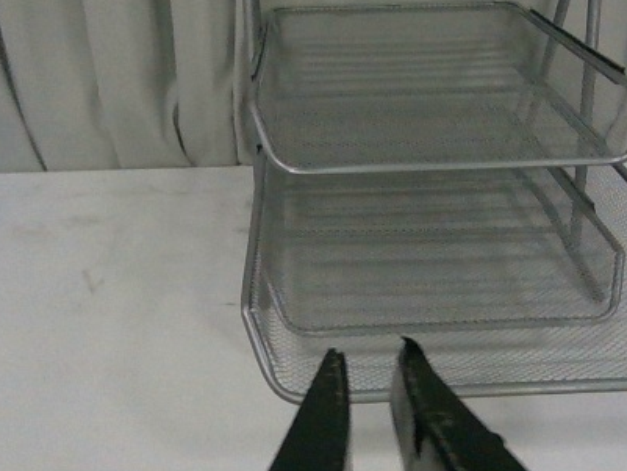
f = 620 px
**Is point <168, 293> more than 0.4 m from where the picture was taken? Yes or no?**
yes

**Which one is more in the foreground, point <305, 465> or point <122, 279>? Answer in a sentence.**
When point <305, 465> and point <122, 279> are compared by distance to the camera, the closer is point <305, 465>.

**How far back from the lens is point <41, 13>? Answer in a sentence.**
From where the picture was taken, point <41, 13> is about 0.633 m away.

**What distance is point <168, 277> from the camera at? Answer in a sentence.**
From where the picture was taken, point <168, 277> is about 0.575 m away.

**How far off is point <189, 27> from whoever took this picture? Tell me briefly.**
The range from the camera to point <189, 27> is 0.633 m.

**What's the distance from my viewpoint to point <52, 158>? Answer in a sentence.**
Judging by eye, point <52, 158> is 0.742 m from the camera.

